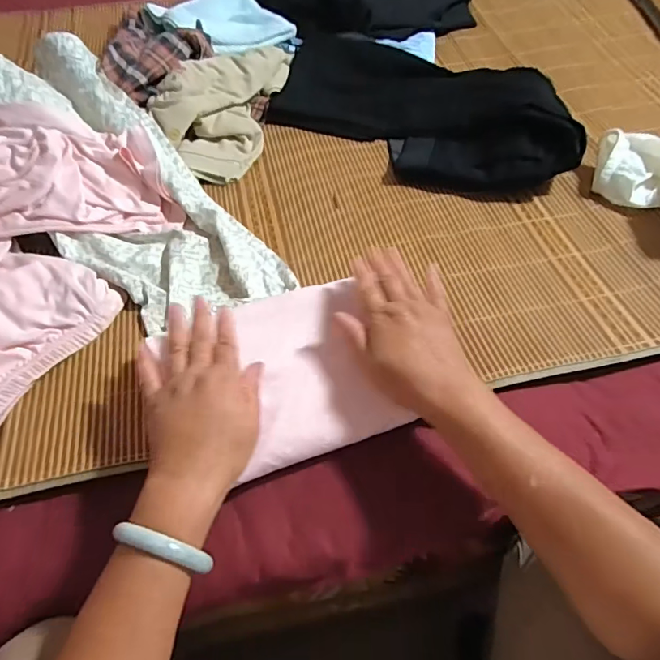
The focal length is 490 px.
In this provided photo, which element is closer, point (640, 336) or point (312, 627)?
point (640, 336)

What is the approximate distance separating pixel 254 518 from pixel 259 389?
4.42 inches

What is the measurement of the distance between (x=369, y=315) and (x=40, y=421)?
331mm

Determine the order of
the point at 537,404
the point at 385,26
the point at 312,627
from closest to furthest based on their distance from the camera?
1. the point at 537,404
2. the point at 312,627
3. the point at 385,26

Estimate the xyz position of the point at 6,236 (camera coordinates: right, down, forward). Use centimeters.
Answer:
(-38.0, -11.1, 56.7)

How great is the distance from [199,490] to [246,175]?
468mm

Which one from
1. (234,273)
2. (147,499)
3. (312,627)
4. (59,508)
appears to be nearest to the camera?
(147,499)

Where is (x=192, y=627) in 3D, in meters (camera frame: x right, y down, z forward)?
(-0.154, 0.329, 0.561)

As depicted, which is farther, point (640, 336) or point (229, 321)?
point (640, 336)

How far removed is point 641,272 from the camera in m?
0.597

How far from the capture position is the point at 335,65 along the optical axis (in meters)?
0.814

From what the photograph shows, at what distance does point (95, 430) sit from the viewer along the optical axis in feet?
1.551

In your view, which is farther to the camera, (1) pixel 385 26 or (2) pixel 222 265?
(1) pixel 385 26

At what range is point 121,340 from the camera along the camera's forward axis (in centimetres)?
53.2

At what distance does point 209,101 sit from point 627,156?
0.575 metres

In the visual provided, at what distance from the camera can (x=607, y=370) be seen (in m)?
0.520

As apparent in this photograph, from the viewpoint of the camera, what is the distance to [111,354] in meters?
0.522

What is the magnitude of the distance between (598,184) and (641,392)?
11.85 inches

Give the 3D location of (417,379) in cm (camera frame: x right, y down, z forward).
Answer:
(7.2, 4.0, 40.8)

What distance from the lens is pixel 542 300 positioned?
574mm

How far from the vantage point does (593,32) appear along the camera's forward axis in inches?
36.12

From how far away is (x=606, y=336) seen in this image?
53.8 centimetres

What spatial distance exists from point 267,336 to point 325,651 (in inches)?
20.40
